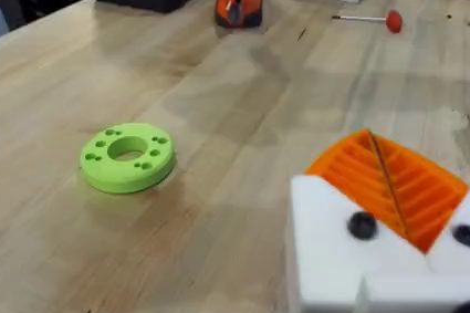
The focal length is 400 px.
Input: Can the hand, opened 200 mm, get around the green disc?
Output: yes
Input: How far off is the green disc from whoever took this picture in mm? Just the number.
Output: 384
